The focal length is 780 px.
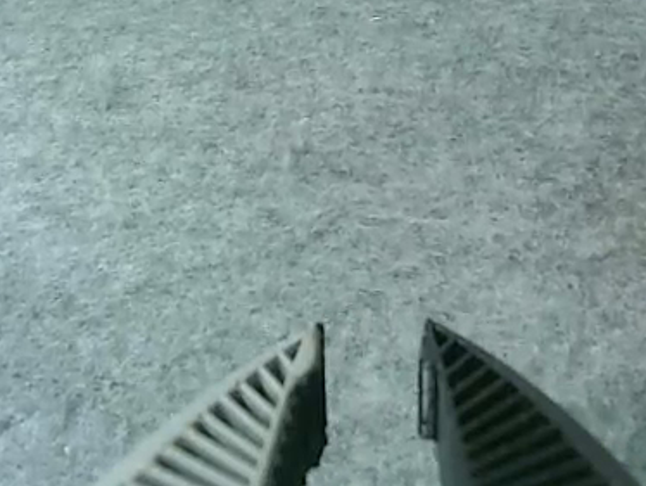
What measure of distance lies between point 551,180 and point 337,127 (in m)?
0.090

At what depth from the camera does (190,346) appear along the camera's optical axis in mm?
262

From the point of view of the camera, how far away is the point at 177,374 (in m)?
0.256

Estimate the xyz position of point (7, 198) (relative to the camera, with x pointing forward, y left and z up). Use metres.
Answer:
(0.323, 0.123, 0.018)

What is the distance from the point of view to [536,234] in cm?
26.5

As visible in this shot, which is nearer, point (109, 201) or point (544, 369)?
point (544, 369)

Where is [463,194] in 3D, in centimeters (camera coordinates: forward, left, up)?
(28.3, -5.2, 1.8)

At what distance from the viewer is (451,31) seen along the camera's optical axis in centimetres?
34.5

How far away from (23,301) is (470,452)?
0.226m

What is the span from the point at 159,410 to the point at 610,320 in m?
0.143

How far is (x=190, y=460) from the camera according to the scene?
0.323 ft

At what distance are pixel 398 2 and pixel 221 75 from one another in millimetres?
90

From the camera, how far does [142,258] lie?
29.0cm

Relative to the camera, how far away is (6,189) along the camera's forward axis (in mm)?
326

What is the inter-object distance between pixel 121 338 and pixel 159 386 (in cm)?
2.5

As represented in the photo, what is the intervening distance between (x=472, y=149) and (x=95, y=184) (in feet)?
0.489

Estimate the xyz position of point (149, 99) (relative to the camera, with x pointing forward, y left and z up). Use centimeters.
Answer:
(34.9, 7.5, 6.3)

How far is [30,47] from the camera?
38.9 centimetres

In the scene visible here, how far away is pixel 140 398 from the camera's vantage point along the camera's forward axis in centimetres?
25.3

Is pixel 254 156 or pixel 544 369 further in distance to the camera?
pixel 254 156
